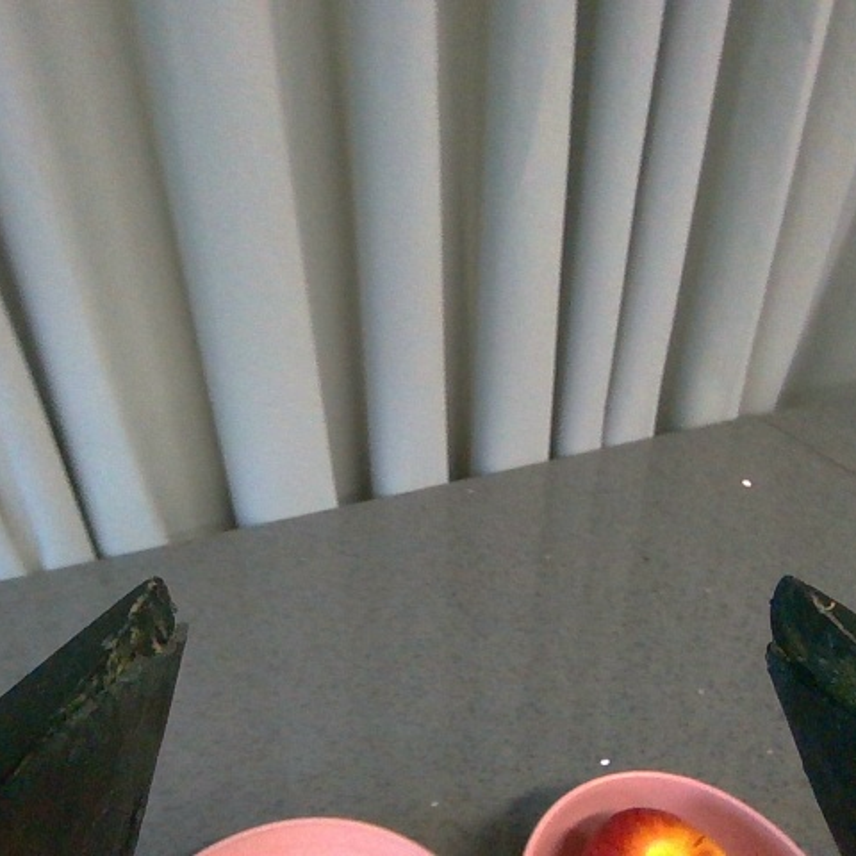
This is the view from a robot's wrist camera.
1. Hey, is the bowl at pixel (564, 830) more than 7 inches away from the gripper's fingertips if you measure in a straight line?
Yes.
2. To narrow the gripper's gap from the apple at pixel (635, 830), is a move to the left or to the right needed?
Right.
